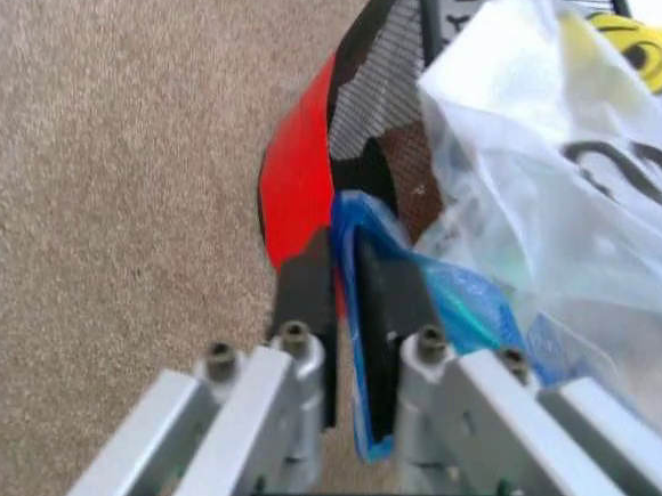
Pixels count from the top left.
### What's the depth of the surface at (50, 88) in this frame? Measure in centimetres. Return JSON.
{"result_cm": 29.8}

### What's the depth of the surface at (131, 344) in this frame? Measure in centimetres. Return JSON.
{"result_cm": 30.9}

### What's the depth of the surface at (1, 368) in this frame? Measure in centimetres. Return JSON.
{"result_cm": 26.0}

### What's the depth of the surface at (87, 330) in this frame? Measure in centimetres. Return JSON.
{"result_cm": 29.2}

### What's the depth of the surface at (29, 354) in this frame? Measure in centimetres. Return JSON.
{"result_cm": 26.9}

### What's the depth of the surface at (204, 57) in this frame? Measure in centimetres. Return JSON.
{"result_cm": 37.4}

